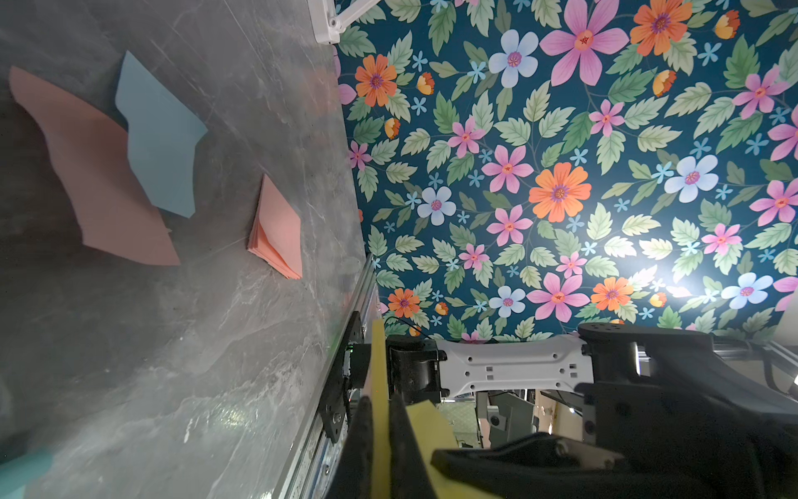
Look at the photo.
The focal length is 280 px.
In the camera on the hand, the curled pink page seen at (123, 227) is how much up or down from the gripper center line in centimetres?

3.5 cm up.

How far forward is the curled pink page seen at (123, 227), measured from the fingertips along where the gripper points in centimetres?

6.8 cm.

Is the target, the curled pink page seen at (123, 227), left or right of where the fingers are?

Left.

